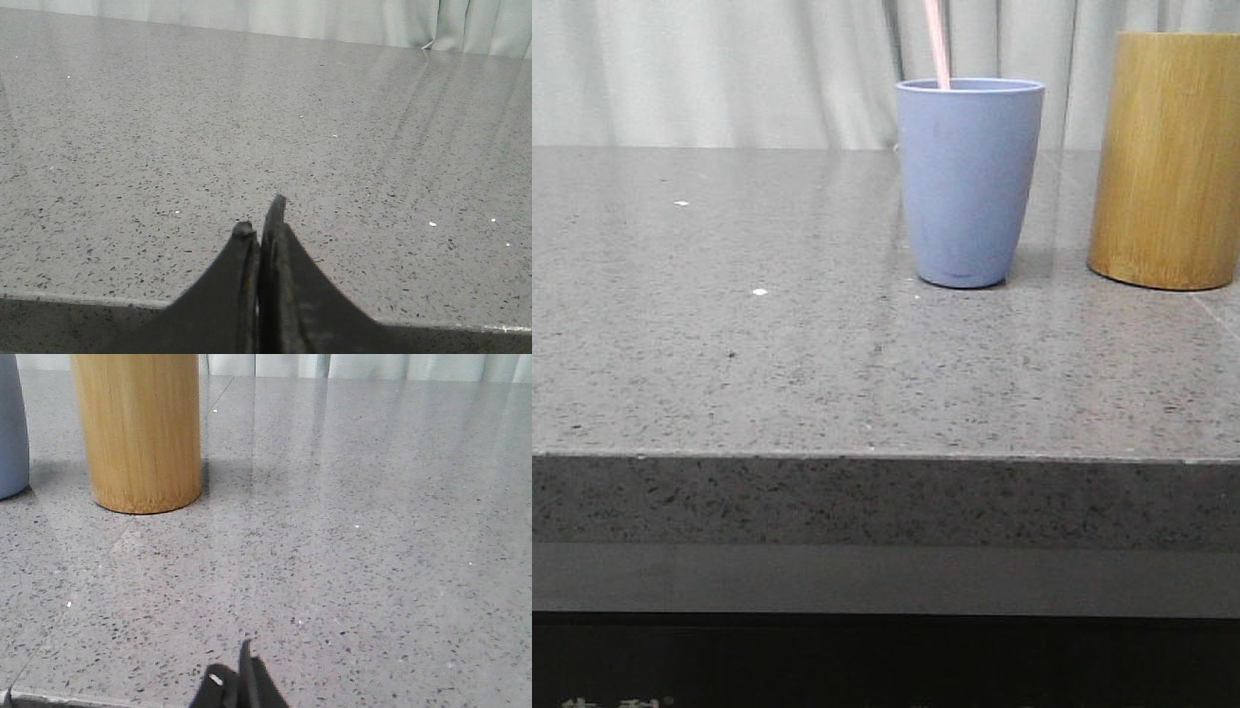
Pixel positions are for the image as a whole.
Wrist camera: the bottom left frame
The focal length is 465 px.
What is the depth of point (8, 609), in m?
0.232
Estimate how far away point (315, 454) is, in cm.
41.9
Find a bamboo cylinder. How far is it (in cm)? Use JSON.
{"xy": [136, 431], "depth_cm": 28.6}
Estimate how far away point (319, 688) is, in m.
0.187
